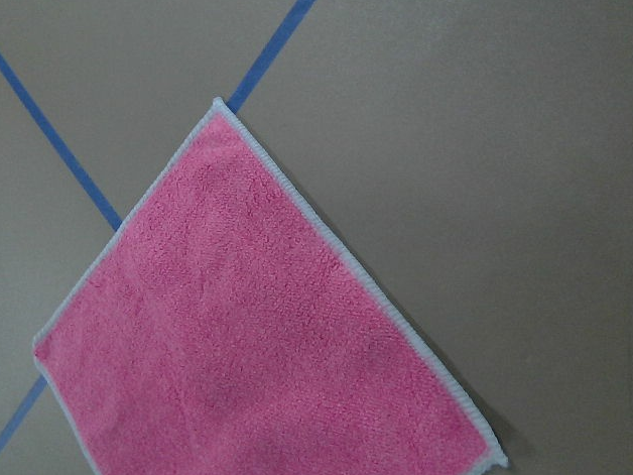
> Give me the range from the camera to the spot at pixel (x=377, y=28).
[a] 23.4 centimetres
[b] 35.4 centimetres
a
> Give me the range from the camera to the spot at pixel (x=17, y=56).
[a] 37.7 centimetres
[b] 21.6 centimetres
a
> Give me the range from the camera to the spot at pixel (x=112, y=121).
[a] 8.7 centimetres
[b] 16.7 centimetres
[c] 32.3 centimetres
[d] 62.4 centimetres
c
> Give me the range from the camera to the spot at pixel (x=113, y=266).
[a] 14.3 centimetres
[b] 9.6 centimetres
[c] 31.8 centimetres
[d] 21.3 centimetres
c
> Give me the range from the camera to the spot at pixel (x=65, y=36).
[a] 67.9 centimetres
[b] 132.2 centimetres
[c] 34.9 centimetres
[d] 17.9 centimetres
c
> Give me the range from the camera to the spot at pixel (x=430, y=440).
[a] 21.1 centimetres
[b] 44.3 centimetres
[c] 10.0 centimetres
a
